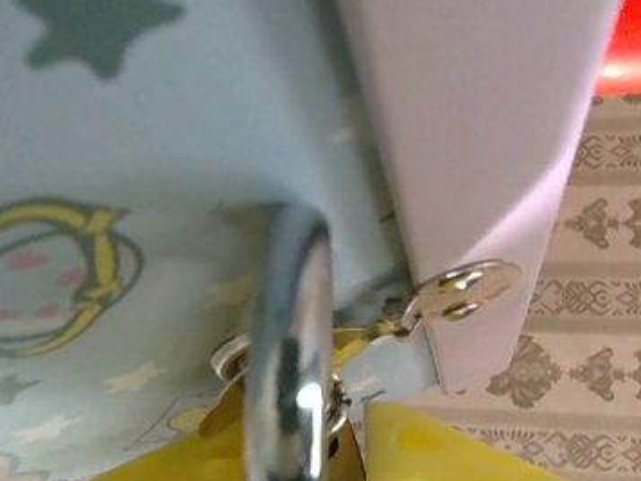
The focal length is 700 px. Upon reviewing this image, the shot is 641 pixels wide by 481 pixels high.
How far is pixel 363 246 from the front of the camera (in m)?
0.07

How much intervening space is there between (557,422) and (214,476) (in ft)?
2.15

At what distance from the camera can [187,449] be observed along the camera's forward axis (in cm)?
8.1

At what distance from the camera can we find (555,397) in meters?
0.67

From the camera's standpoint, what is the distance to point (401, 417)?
89 millimetres

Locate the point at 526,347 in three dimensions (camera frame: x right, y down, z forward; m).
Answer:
(0.197, 0.101, 0.681)

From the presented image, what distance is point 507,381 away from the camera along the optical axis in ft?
2.23

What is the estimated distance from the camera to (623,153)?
0.68 meters

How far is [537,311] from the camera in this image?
681 millimetres

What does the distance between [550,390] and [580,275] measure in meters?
0.11

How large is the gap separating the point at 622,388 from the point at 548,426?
0.250 feet

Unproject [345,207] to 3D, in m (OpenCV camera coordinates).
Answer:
(0.002, -0.003, 0.062)

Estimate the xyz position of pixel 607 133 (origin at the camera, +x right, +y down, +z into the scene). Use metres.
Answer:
(0.281, -0.105, 0.680)

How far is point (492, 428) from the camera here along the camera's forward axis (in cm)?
68.0

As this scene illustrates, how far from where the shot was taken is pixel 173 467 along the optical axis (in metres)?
0.08

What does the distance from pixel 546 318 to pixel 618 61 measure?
0.38 meters
